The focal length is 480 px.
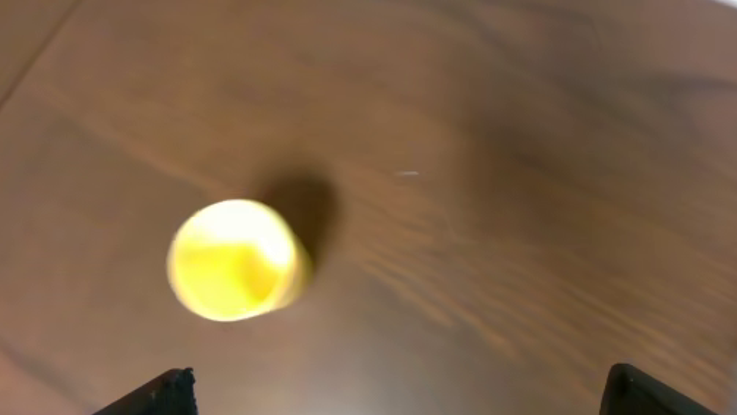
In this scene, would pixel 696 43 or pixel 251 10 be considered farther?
pixel 251 10

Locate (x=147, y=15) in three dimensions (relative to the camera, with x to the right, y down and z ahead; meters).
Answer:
(-0.211, -0.183, 0.468)

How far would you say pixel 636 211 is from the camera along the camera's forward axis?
36.4 cm

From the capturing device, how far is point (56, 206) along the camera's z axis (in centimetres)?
42.6

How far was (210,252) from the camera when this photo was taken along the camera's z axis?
34.3cm

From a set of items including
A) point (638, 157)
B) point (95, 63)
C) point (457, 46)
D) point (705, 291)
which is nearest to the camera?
point (705, 291)

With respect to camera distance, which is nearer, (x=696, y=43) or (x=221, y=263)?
(x=221, y=263)

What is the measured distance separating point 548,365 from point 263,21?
386 mm

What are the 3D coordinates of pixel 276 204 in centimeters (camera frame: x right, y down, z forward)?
(-7.7, -0.2, 40.3)

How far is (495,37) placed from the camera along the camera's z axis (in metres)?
0.417

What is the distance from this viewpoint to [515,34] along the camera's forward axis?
41.5 cm

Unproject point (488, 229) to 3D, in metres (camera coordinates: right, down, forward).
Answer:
(0.096, 0.018, 0.375)

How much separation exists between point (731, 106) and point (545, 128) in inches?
5.98

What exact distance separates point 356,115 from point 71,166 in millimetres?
260

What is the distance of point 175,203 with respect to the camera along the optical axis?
41.4cm

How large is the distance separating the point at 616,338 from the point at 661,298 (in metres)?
0.047

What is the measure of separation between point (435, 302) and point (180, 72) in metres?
0.310

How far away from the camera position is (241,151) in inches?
16.50

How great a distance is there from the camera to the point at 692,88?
384 mm

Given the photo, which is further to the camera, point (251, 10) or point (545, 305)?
point (251, 10)

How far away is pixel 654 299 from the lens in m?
0.346

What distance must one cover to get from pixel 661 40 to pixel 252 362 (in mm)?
432

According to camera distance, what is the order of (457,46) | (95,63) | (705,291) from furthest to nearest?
(95,63) → (457,46) → (705,291)
